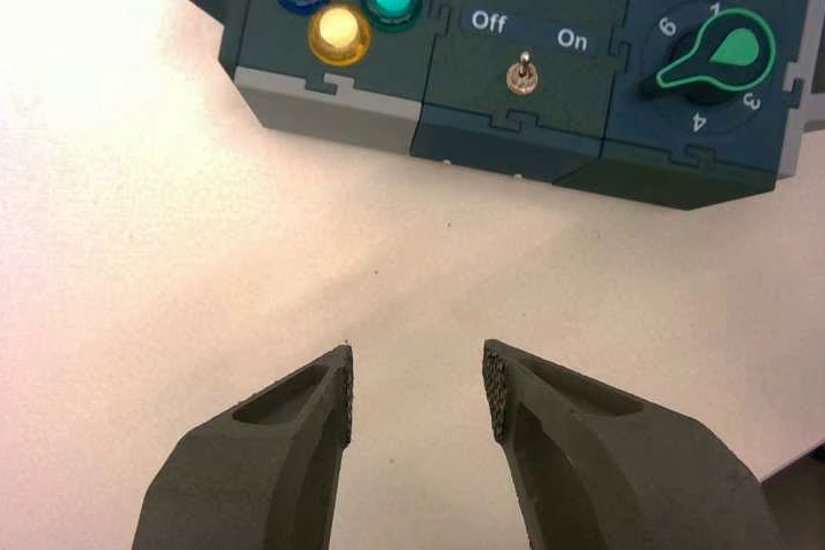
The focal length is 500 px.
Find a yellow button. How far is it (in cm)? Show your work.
Location: (338, 37)
Edge pixels: (308, 35), (370, 35)
Apparent span = 370 - 308 = 62 px
True span: about 3.2 cm
Distance = focal length * true span / apparent span = 500 * 3.2 / 62 = 25.8 cm
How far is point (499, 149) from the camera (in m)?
0.29
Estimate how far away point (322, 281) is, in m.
0.35
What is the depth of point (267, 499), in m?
0.07
